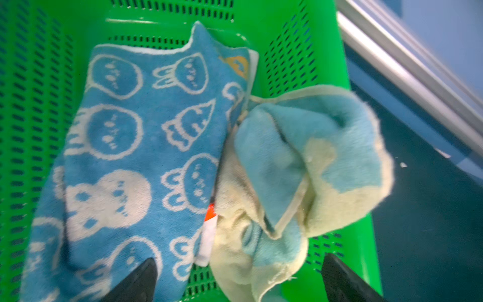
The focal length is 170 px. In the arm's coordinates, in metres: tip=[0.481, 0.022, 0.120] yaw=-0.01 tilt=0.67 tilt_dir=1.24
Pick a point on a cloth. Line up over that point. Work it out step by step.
Cloth: at (124, 201)
Where the gripper would land: (217, 227)
Error right in the picture ≈ -0.081 m
Error up in the picture ≈ 0.027 m
Picture right, in the arm's axes = (cos(yaw), sin(yaw)) = (cos(-0.01), sin(-0.01)) = (1.000, -0.010)
Picture up, in the arm's axes = (-sin(yaw), cos(yaw)) = (0.010, 1.000)
Move = error right × picture right + error up × picture up = -0.081 × (1.000, -0.010) + 0.027 × (0.010, 1.000) = (-0.081, 0.028) m
Goal = tip + move = (0.481, 0.022) + (-0.081, 0.028) = (0.400, 0.050) m
Length of the move = √((-0.081)² + 0.028²) = 0.086 m
Lined up before the move (within 0.02 m)? 0.086 ≥ 0.02, so no
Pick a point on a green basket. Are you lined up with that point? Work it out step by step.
Green basket: at (51, 33)
Where the gripper would land: (217, 227)
Error right in the picture ≈ -0.152 m
Error up in the picture ≈ 0.165 m
Picture right, in the arm's axes = (cos(yaw), sin(yaw)) = (cos(-0.01), sin(-0.01)) = (1.000, -0.010)
Picture up, in the arm's axes = (-sin(yaw), cos(yaw)) = (0.010, 1.000)
Move = error right × picture right + error up × picture up = -0.152 × (1.000, -0.010) + 0.165 × (0.010, 1.000) = (-0.150, 0.167) m
Goal = tip + move = (0.481, 0.022) + (-0.150, 0.167) = (0.331, 0.189) m
Length of the move = √((-0.150)² + 0.167²) = 0.224 m
Lined up (within 0.02 m)? 0.224 ≥ 0.02, so no
